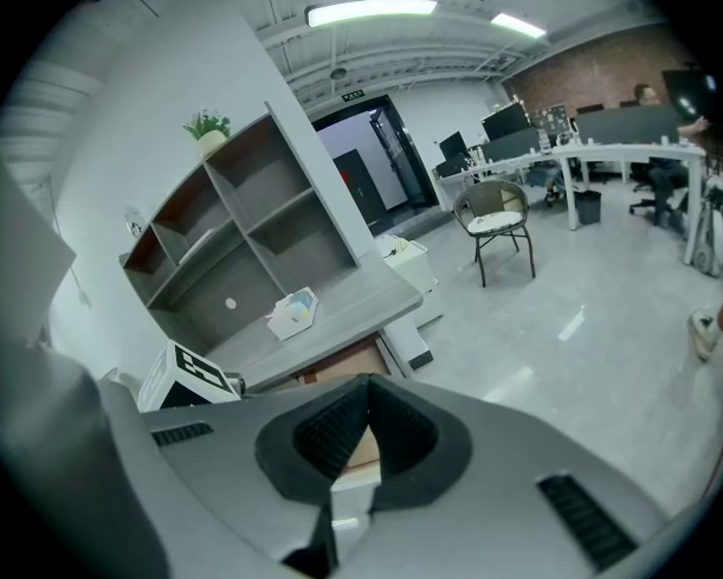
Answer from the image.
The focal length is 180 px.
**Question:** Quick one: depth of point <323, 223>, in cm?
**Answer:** 59.9cm.

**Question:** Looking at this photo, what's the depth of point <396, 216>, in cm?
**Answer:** 355.2cm.

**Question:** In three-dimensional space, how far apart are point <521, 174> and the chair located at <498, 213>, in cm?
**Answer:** 149.5cm.

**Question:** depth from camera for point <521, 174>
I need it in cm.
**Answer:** 159.7cm.

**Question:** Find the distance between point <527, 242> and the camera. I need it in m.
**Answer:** 1.243m.

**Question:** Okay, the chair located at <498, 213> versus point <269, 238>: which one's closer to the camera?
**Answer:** Point <269, 238>.

